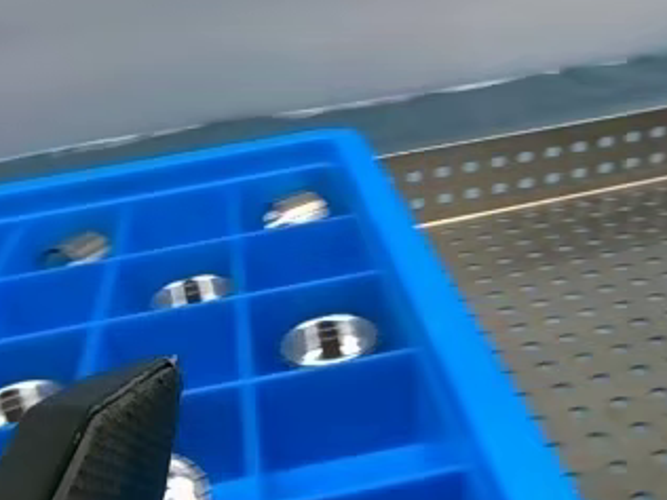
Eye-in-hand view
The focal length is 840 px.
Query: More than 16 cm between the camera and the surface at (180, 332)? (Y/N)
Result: Y
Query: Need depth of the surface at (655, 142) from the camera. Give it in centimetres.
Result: 47.3 cm
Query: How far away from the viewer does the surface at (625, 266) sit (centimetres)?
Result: 37.8 cm
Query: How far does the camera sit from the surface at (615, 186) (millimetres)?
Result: 464 mm
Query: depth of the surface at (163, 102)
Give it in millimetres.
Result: 632 mm
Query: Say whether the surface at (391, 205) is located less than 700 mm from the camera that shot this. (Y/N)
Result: Y
